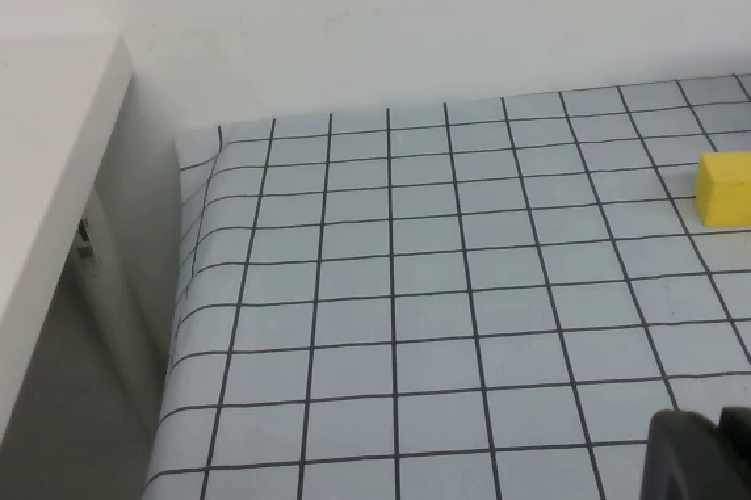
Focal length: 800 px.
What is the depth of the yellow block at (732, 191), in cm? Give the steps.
Actual size ≈ 5.2 cm
Endpoints: (732, 152), (732, 225)
Size in the image = 225 − 152 = 73 px
Depth = focal length × actual size ÷ size in the image = 800 × 5.2 ÷ 73 = 57.0 cm
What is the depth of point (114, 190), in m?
0.800
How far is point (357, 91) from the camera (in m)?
0.747
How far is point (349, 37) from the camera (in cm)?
71.4
